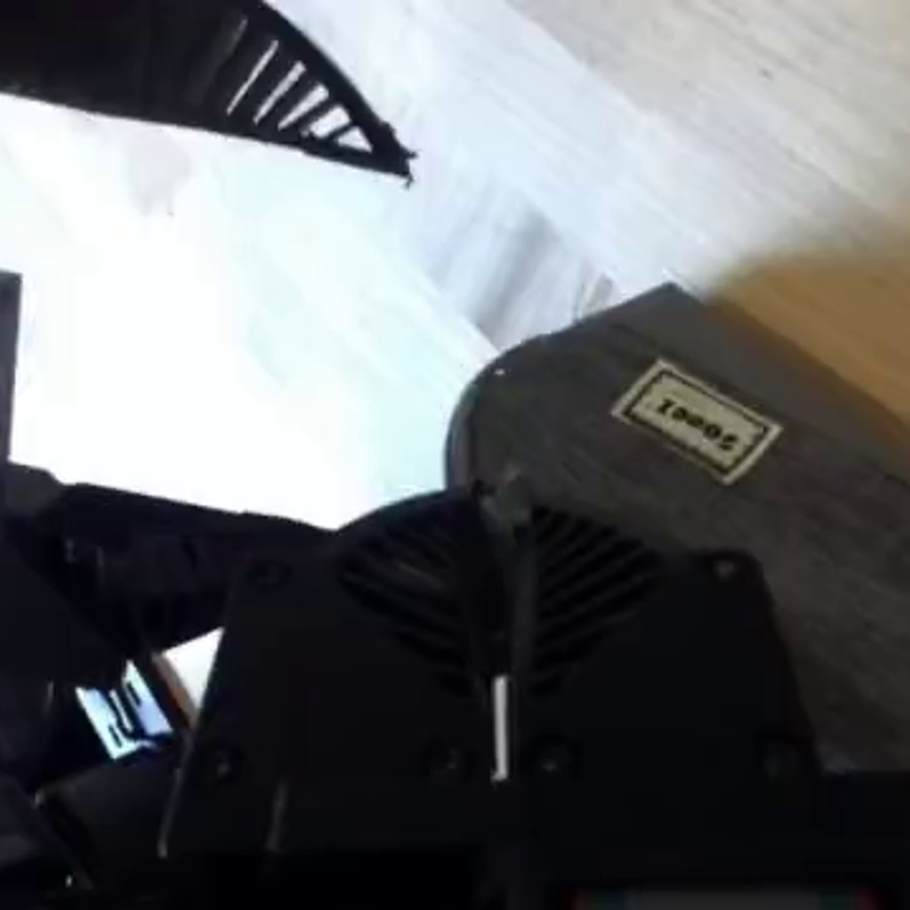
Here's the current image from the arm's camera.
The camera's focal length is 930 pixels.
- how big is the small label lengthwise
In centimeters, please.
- Approximately 3.6 centimetres.
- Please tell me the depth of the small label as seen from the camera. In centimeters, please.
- Approximately 22.6 centimetres.
